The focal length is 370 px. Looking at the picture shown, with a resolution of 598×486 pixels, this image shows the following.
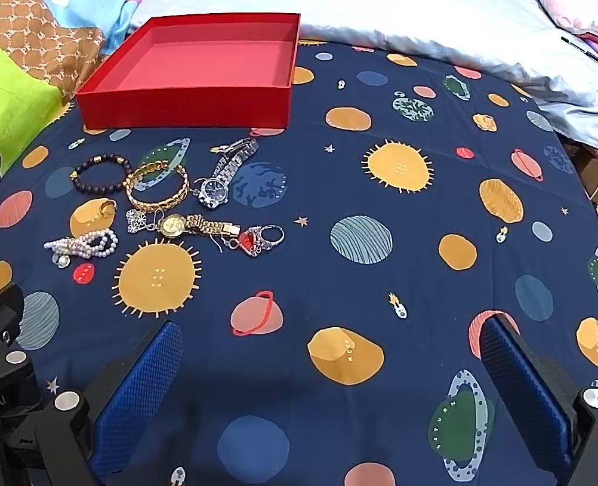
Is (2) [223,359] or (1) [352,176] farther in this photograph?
(1) [352,176]

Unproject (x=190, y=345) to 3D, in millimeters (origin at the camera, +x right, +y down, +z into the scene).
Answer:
(-73, 69, 234)

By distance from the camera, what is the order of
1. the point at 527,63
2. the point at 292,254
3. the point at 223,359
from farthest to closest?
1. the point at 527,63
2. the point at 292,254
3. the point at 223,359

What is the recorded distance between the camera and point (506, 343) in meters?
0.09

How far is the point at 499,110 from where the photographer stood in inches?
17.27

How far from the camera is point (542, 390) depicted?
0.07 metres

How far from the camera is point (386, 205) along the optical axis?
31.5 centimetres

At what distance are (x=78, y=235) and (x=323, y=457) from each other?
25.8cm

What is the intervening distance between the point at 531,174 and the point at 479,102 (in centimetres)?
14.7

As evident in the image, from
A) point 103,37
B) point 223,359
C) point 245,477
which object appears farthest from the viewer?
point 103,37

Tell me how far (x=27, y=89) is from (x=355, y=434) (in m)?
0.50

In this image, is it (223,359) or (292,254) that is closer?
(223,359)

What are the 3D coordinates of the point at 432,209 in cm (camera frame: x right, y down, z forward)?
(11.9, -2.9, 31.5)

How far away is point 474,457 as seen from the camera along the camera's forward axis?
7.45 inches

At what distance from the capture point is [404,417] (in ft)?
0.68

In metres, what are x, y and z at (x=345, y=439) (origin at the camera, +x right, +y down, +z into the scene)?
(0.026, 0.120, 0.201)

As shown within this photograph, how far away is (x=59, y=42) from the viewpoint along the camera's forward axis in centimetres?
41.1

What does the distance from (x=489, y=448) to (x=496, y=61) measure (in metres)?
0.57

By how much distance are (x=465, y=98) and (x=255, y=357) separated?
0.43 metres

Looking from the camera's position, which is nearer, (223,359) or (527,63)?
(223,359)

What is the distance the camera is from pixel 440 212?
12.32 inches

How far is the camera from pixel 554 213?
0.32 metres

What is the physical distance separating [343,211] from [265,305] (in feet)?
0.35
